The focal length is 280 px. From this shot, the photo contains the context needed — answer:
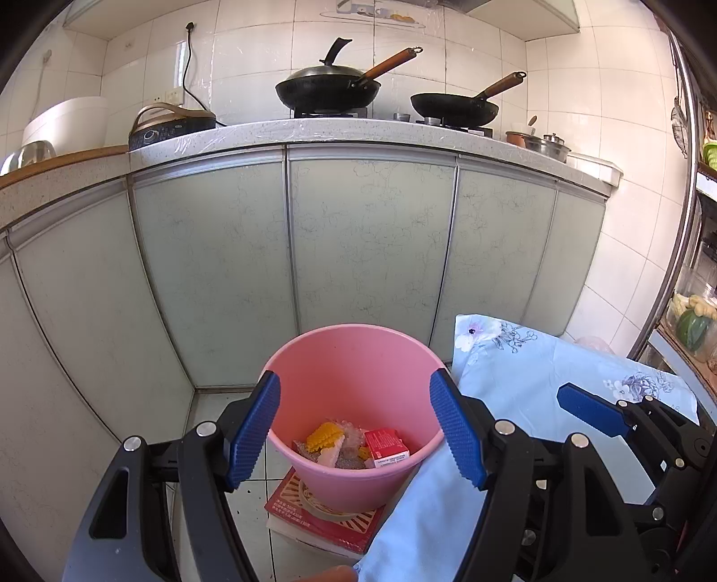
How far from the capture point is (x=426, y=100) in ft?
2.234

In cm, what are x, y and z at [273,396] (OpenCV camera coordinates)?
(-3.6, 4.0, 11.1)

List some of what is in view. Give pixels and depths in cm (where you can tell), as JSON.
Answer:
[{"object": "shelf rack", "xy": [699, 268]}, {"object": "red box", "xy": [322, 519], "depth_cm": 33.4}, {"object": "pink bucket", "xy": [354, 371], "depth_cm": 41.2}, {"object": "red carton", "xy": [386, 447], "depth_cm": 30.0}, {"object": "rice cooker", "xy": [172, 130], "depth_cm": 48.2}]

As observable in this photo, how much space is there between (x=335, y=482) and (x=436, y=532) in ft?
0.360

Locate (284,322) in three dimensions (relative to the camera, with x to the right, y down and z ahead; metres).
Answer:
(-0.187, 0.045, 0.702)

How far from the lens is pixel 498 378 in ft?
1.024

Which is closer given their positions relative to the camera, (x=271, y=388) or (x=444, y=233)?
(x=271, y=388)

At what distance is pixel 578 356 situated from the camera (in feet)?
1.069

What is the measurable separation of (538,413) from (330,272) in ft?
1.723

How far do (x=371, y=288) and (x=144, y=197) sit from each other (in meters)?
0.601

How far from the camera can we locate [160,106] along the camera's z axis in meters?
0.421

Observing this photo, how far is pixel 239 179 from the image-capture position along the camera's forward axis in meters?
0.493

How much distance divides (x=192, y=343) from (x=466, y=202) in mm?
821

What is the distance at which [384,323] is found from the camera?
77.0cm

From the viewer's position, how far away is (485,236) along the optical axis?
68.2 cm

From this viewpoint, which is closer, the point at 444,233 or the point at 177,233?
the point at 177,233

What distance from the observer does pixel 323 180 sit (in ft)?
1.761

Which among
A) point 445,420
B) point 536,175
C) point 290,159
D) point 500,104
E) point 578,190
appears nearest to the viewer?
point 445,420
